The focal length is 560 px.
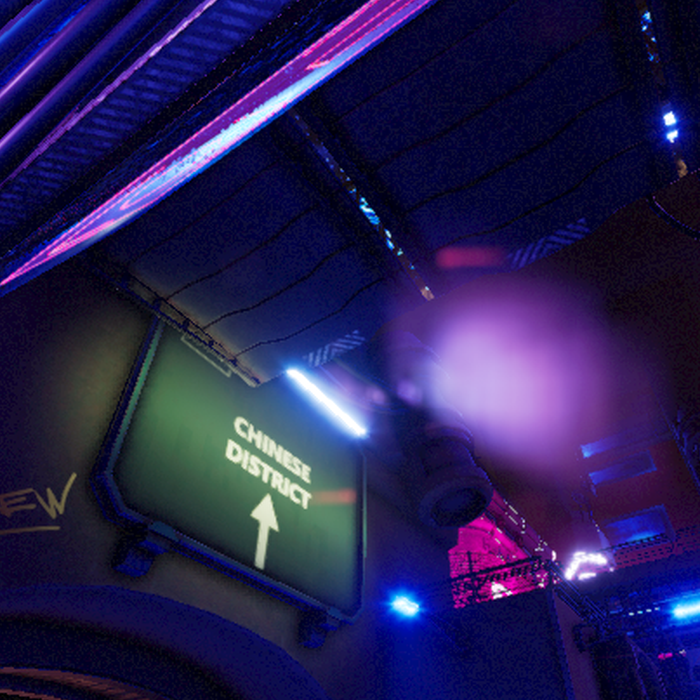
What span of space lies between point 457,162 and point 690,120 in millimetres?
3191

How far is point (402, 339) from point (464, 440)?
5.82m

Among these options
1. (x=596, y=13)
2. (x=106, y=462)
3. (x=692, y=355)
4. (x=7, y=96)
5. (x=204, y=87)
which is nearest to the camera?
(x=204, y=87)

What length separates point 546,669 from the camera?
12129mm

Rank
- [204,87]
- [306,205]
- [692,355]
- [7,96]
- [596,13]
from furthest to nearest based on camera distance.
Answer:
[692,355] > [306,205] > [596,13] > [7,96] > [204,87]

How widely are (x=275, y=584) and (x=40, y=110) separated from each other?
1039 centimetres

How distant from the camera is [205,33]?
8.48ft

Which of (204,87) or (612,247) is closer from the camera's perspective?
(204,87)

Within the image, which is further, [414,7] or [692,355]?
[692,355]

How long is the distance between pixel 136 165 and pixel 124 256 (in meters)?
6.43

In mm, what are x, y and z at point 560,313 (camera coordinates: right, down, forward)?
(30225, -4949, 77905)

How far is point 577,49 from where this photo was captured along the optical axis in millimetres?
7057

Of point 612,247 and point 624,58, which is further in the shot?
point 612,247

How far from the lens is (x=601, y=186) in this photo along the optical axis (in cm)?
825

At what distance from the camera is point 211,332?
34.9 ft

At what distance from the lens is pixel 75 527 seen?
30.8 feet

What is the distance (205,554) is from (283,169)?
699 cm

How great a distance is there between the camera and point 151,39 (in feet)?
11.7

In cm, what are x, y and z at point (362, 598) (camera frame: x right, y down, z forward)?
(35, 642, 1380)

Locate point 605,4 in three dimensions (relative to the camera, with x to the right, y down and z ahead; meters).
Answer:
(3.04, -4.04, 6.70)

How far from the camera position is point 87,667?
1102cm

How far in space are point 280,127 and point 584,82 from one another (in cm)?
403

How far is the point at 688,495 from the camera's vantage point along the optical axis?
68001 millimetres
